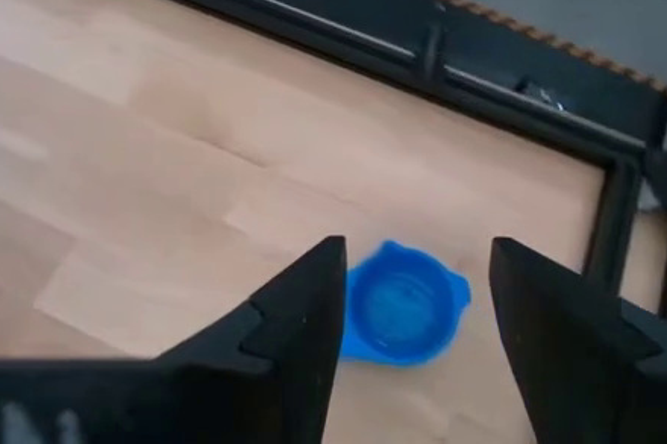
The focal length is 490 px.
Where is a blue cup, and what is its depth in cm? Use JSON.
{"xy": [403, 300], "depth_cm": 29.4}
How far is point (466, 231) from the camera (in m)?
0.343
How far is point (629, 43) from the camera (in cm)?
154.8
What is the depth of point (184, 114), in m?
0.358
